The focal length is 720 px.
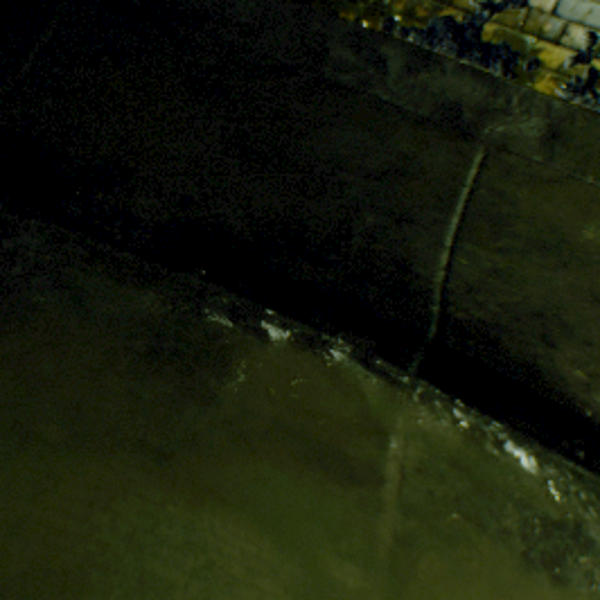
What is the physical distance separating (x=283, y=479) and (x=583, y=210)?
194 cm

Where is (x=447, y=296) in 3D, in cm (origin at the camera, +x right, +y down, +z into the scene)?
(37, -2, 207)

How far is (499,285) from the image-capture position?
7.51 ft

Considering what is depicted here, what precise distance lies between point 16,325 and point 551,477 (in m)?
1.15

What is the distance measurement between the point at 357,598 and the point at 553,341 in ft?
3.98

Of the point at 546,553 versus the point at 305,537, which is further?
the point at 546,553

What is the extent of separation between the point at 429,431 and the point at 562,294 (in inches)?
38.3

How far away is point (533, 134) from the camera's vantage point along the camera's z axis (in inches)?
118

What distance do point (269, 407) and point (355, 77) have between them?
1.95 m

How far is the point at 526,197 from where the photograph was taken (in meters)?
2.77

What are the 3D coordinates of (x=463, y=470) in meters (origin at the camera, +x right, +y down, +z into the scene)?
(0.30, 0.33, 1.54)

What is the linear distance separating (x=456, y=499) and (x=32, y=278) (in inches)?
36.0

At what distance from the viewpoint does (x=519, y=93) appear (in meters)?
2.96

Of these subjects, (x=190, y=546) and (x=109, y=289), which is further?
(x=109, y=289)

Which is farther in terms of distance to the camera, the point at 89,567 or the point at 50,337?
the point at 50,337

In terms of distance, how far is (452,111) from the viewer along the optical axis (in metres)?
3.01

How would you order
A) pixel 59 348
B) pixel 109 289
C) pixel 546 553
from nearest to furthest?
pixel 59 348, pixel 546 553, pixel 109 289

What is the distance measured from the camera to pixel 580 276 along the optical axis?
99.0 inches

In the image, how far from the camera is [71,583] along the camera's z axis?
832mm

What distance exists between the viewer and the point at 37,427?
3.40ft

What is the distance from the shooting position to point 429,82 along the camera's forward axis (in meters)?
2.98

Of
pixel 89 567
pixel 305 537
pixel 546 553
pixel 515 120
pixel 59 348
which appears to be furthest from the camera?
pixel 515 120

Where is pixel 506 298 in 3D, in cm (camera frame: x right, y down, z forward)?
(55, -1, 223)
